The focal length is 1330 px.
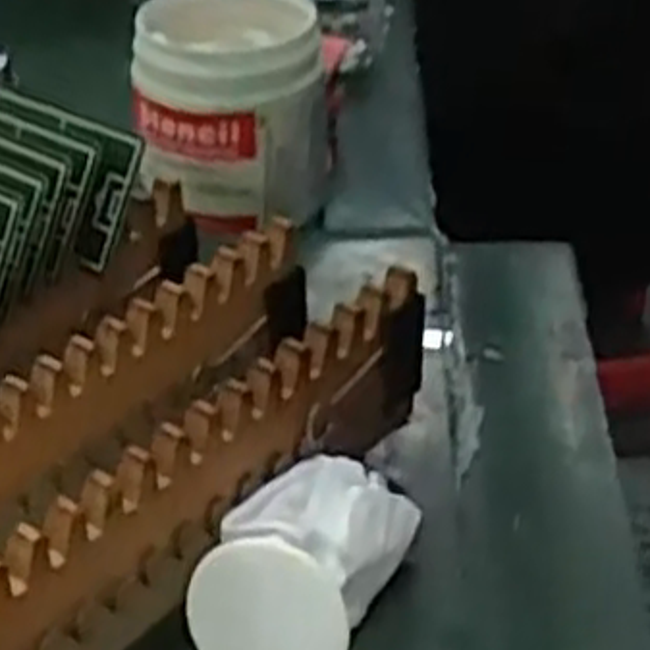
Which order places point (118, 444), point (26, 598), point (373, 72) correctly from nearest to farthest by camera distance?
point (26, 598)
point (118, 444)
point (373, 72)

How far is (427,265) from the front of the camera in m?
0.61

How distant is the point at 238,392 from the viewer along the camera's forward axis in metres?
0.40

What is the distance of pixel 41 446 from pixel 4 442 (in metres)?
0.01

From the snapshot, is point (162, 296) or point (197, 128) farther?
point (197, 128)

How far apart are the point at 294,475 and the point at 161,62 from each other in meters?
0.26

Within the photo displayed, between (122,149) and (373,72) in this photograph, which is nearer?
(122,149)

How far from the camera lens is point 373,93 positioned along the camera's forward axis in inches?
31.32

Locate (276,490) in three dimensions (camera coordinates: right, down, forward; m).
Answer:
(-0.015, 0.053, 0.422)

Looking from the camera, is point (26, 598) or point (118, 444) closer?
point (26, 598)

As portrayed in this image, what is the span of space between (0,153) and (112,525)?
0.16 meters

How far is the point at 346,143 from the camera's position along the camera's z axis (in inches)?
30.26

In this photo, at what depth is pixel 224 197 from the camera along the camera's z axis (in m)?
0.65

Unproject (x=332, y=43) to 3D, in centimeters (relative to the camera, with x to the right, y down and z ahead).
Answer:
(0.4, -16.1, 78.5)

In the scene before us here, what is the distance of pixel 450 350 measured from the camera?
1.853 feet

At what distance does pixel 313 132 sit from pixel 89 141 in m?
0.21

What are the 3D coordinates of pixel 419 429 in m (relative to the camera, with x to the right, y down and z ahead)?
(0.036, 0.040, 0.510)

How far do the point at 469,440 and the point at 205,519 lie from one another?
14.6 cm

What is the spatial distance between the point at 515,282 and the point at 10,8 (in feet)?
1.78

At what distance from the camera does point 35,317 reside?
1.533 feet

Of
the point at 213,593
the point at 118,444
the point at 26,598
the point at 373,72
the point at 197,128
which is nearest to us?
the point at 26,598

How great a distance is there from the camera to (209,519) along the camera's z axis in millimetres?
410

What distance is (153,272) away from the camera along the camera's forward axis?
0.51 meters
